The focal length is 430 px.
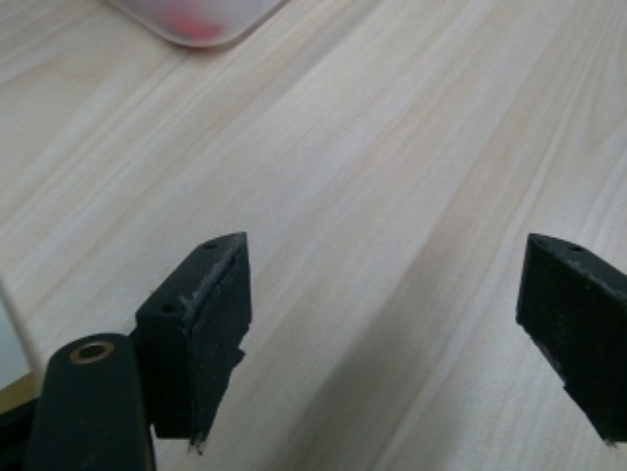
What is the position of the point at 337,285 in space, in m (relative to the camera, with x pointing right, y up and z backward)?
(0.008, -0.016, -0.138)

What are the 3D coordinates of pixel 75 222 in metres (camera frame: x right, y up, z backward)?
(-0.076, 0.004, -0.142)

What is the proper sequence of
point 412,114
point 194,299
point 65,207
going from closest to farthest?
point 194,299 < point 65,207 < point 412,114

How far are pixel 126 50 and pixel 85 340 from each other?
13.7 centimetres

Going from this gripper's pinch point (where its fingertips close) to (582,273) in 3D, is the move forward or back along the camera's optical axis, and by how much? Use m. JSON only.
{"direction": "back", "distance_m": 0.037}

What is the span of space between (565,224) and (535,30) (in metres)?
0.098

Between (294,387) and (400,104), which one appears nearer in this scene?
(294,387)

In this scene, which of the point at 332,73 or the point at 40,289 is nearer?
the point at 40,289

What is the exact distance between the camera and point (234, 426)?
12.1 cm

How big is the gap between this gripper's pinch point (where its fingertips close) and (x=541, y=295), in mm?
39

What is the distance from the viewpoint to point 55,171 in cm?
14.9

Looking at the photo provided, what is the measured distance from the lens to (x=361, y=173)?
6.05 inches

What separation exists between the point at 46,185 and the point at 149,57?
62 mm

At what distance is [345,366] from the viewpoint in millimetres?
128

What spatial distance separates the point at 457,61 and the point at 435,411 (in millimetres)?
139

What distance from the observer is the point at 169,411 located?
71 mm

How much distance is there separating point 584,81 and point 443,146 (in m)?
0.078

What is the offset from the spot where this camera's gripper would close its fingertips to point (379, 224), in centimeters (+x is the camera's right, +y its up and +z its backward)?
(0.4, 1.1, -3.4)

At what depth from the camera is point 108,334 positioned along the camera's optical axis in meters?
0.072

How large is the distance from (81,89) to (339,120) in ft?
0.312

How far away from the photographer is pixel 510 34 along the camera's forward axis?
0.605 ft

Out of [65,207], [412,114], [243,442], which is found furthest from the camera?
[412,114]

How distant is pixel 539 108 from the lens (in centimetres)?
16.9

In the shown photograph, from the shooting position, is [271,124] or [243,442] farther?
[271,124]

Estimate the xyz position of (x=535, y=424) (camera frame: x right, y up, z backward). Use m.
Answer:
(0.067, -0.057, -0.123)

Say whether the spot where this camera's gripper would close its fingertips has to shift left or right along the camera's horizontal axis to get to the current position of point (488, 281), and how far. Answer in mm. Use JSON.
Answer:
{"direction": "right", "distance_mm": 40}

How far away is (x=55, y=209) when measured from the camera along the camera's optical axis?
5.67 inches
